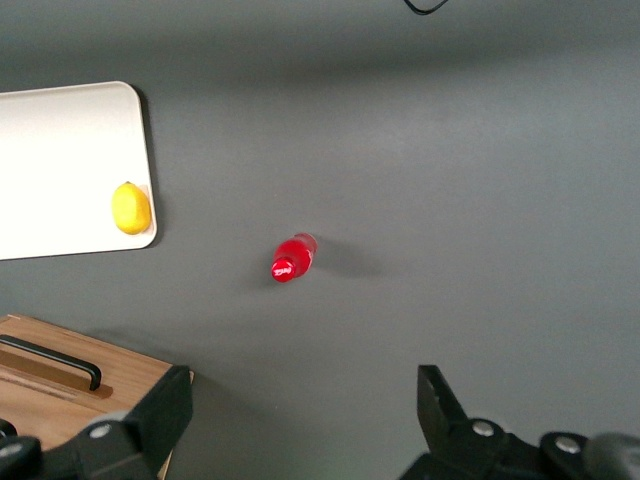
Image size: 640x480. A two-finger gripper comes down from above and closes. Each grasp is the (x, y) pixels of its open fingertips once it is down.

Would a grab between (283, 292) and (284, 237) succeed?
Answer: Yes

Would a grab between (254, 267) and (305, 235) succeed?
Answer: No

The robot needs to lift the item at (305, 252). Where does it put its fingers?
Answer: [[284, 235], [292, 294]]

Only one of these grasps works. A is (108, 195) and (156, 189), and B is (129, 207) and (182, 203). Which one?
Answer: A

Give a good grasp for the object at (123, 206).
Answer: [[109, 209], [159, 207]]

